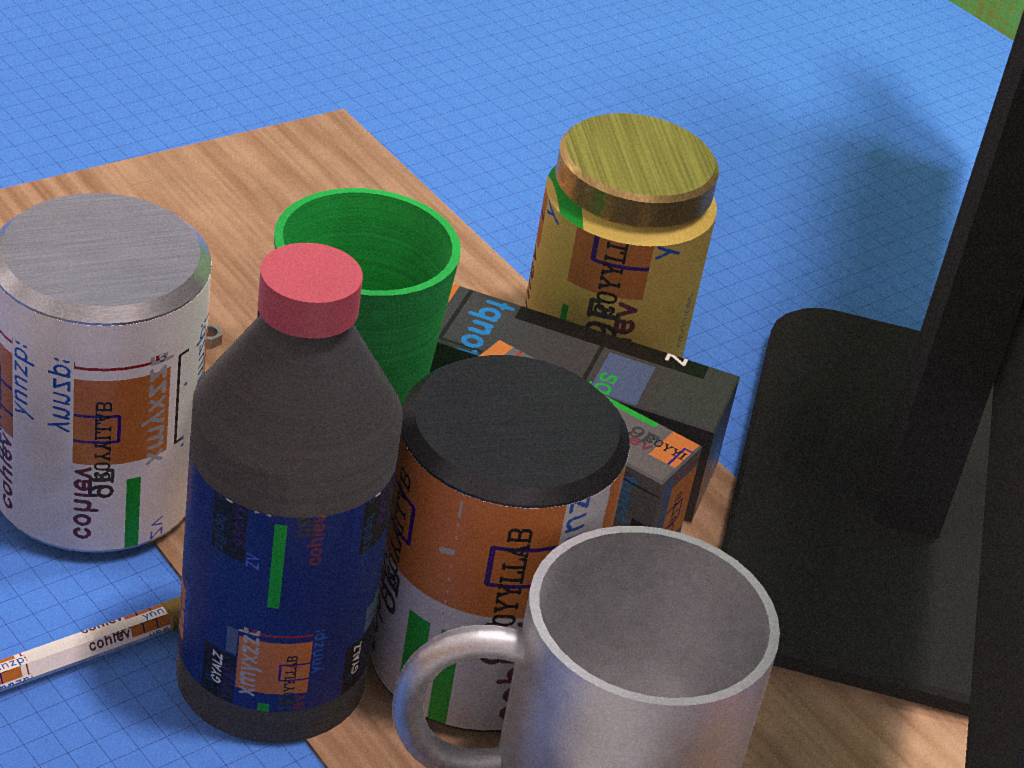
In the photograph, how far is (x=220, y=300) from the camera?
2.923ft

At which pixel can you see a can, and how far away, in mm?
[99, 369], 707 mm

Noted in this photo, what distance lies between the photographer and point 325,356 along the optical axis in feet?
2.069

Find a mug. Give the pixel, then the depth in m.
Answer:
[626, 637], 0.700 m

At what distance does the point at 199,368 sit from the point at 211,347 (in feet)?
0.401

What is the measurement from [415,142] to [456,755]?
0.410 m

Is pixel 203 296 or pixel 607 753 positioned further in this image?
pixel 203 296

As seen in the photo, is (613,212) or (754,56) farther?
(754,56)

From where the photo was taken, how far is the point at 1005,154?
71.8 cm

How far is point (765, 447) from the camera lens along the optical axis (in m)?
0.849

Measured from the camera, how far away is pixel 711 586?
676 mm

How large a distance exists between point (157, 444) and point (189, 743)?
105 millimetres

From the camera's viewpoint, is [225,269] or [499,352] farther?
[225,269]

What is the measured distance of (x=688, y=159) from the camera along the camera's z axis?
833 mm

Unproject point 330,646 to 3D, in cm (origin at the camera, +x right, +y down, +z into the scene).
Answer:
(-5.8, 8.4, 68.6)

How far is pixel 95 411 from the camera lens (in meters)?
0.718

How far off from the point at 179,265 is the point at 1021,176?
0.936 ft

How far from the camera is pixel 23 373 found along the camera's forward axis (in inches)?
28.19

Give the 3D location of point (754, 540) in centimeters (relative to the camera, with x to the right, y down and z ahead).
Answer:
(9.1, 5.9, 80.4)
